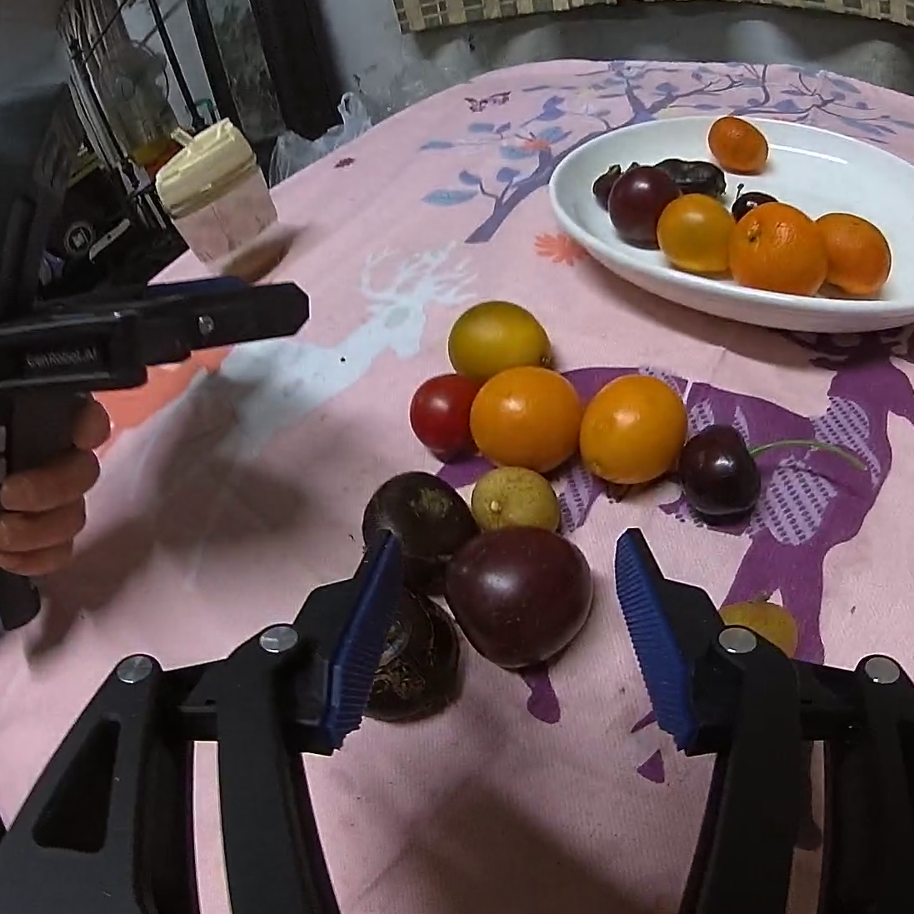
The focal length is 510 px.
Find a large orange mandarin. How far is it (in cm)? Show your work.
Position in the image: (528, 410)
Endpoints: (472, 409), (579, 426)
Apparent size = sqrt((579 - 472)^2 + (426 - 409)^2) = 108 px
Physical size: about 3.6 cm
Distance = focal length * physical size / apparent size = 510 * 3.6 / 108 = 17.0 cm
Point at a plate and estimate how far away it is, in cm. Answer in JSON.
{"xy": [820, 172], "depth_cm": 28.5}
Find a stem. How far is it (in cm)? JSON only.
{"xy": [810, 443], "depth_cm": 16.1}
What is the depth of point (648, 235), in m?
0.245
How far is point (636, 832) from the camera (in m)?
0.095
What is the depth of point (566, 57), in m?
1.015
